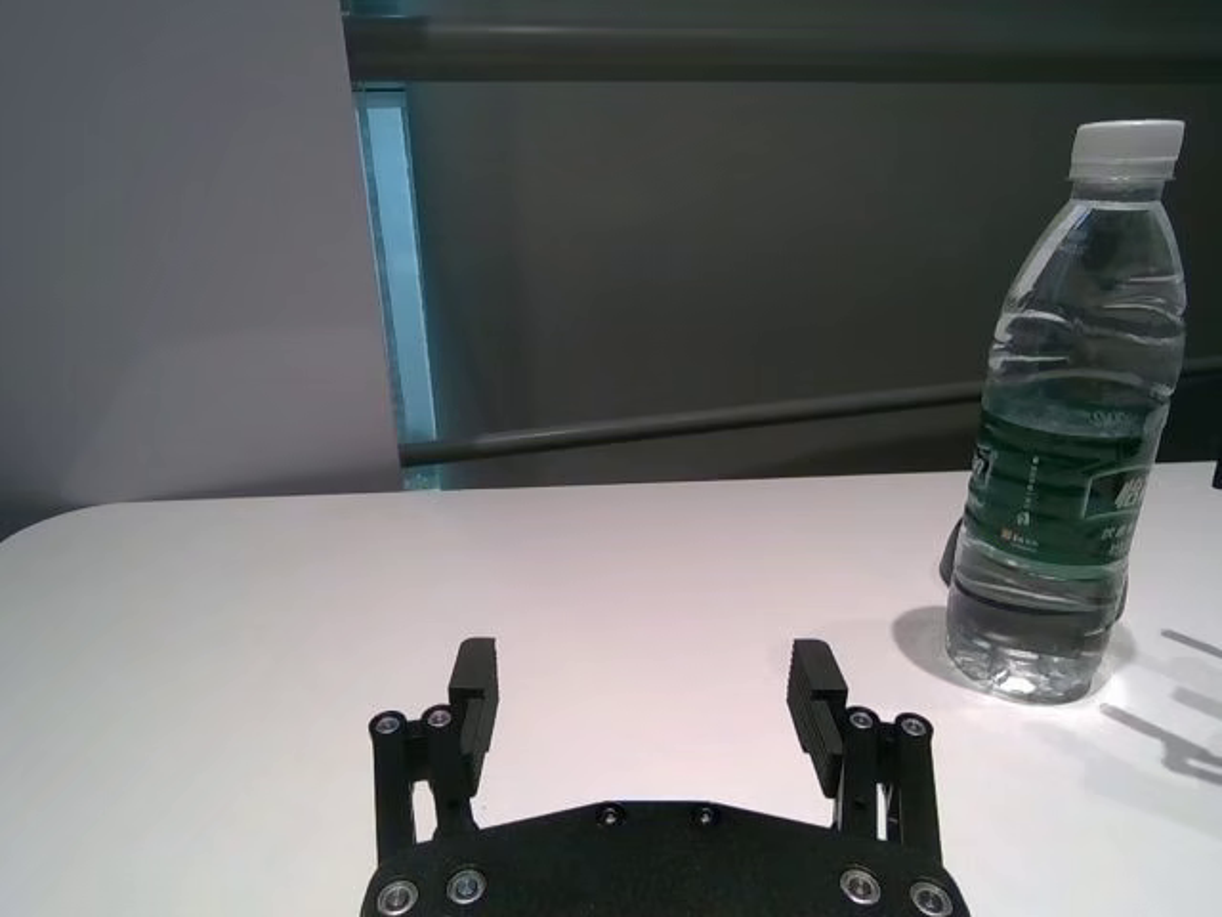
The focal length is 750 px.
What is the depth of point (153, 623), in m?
0.38
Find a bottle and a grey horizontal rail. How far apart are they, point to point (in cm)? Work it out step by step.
Bottle: pixel (1089, 339), depth ≈ 26.0 cm
Grey horizontal rail: pixel (961, 392), depth ≈ 84.3 cm
Difference across the image ≈ 23.6 cm
Depth difference = 84.3 - 26.0 = 58.3 cm
Straight-line distance = √(difference across the image² + depth difference²) = √(23.6² + 58.3²) = 62.9 cm
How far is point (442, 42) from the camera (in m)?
0.58
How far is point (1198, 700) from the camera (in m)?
0.31
